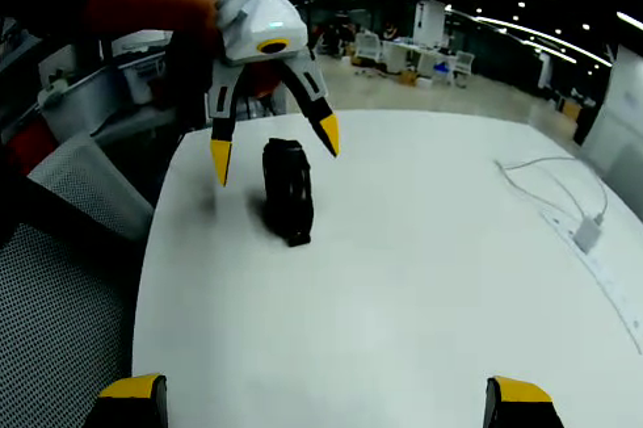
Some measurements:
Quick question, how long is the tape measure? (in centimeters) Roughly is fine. 11 centimetres
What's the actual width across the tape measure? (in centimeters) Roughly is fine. 5 centimetres
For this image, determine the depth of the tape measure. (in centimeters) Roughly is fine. 28 centimetres
